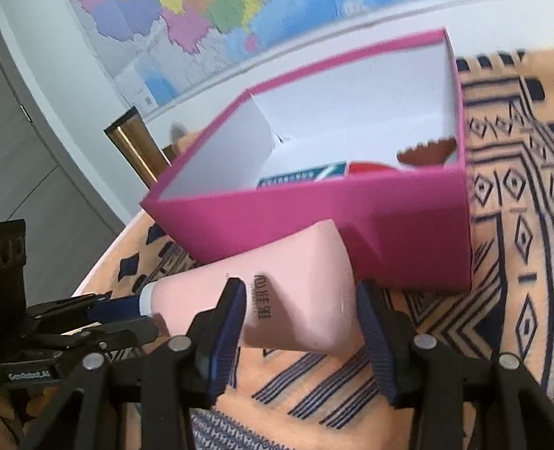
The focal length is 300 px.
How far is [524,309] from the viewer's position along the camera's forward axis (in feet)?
0.423

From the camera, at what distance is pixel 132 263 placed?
0.447 meters

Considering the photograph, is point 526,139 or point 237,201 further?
point 526,139

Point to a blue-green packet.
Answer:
(301, 174)

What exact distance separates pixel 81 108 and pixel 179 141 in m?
0.650

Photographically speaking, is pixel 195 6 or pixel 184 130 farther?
pixel 184 130

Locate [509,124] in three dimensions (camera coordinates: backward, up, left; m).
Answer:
(-0.241, 0.110, -0.255)

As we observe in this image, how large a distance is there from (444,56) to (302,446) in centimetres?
37.0

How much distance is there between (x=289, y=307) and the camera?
0.123 meters

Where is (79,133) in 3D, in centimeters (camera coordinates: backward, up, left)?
(-108.7, 39.6, 90.4)

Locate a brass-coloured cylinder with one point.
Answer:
(137, 145)

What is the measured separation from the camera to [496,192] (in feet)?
0.653

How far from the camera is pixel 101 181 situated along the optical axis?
1.330 metres

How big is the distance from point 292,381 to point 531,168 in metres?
0.266

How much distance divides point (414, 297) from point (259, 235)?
0.385 ft

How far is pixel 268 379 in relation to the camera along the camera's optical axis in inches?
7.69

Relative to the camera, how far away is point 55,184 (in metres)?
1.157

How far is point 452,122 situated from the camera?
281 millimetres

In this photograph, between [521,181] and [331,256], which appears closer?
[331,256]

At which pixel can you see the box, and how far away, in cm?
(311, 213), 16.8 cm
